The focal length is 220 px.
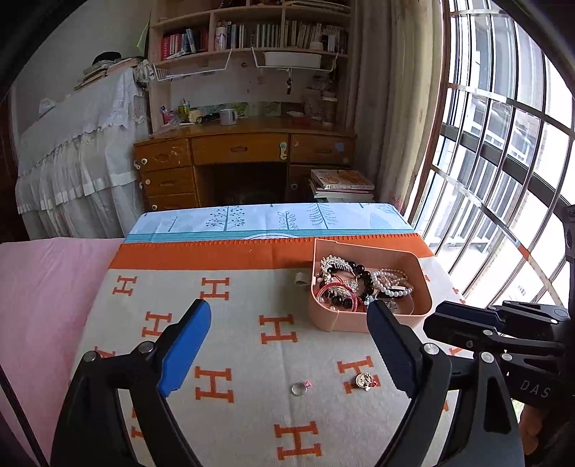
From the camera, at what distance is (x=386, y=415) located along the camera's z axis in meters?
0.177

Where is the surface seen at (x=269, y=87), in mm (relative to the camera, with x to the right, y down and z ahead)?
(-111, -1058, 1222)

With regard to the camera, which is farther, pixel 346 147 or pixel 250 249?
pixel 346 147

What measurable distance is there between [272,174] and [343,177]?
1.993 feet

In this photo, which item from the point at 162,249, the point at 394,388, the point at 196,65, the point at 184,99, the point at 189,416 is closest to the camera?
the point at 189,416

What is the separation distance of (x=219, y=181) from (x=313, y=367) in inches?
53.93

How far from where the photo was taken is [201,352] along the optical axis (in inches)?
9.43

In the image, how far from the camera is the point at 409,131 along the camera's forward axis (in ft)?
1.887

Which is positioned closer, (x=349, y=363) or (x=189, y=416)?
(x=189, y=416)

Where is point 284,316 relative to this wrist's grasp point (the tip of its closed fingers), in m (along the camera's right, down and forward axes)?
(-0.002, 0.064, 0.160)

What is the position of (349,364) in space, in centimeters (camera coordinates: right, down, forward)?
(7.8, 14.9, 23.5)

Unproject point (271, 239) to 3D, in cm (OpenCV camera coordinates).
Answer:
(-2.8, -0.8, 41.3)

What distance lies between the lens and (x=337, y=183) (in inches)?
34.26

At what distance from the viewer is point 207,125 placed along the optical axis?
1.083 metres

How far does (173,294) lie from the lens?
305 millimetres

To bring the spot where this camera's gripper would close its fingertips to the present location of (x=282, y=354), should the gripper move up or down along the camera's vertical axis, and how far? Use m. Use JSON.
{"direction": "down", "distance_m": 0.101}

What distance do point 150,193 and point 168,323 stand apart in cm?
110.6

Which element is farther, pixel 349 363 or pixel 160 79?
pixel 160 79

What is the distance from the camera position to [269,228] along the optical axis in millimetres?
446

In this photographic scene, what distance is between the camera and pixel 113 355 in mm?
208

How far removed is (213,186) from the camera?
52.36 inches

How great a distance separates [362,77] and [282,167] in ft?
2.317

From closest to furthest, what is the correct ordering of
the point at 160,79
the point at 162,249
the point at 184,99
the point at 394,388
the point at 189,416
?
1. the point at 189,416
2. the point at 394,388
3. the point at 162,249
4. the point at 160,79
5. the point at 184,99

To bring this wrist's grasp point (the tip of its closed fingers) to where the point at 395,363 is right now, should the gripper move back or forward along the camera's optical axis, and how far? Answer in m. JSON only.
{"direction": "back", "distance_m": 0.057}

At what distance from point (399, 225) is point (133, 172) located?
52.65 inches

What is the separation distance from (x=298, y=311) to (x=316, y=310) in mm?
42

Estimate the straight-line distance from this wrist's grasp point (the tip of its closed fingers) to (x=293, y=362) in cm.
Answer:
15.3
